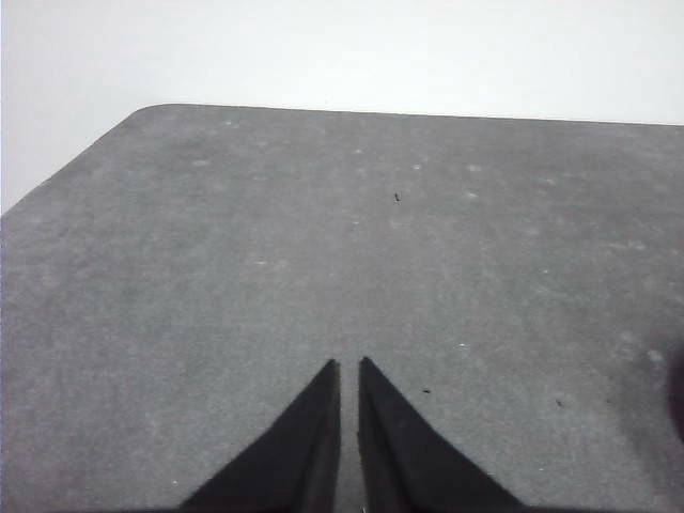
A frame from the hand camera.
which is nearer, pixel (x=631, y=395) or pixel (x=252, y=37)
Answer:
The nearer one is pixel (x=631, y=395).
Depth estimate for pixel (x=176, y=151), please. Measure in mm.
Answer:
I'd say 547 mm.
If you measured straight from pixel (x=176, y=151) to pixel (x=146, y=243) with a ruler, what would you get? Measure in mm.
Answer:
Straight line: 198 mm.
How far back from the lens is pixel (x=602, y=119)? Measure in mm.
Answer:
Close to 709 mm.
Say the depth of pixel (x=146, y=243). Measure in mm.
Answer:
I'd estimate 384 mm.
Say the depth of pixel (x=263, y=395). Measure in mm.
Answer:
Its depth is about 261 mm.
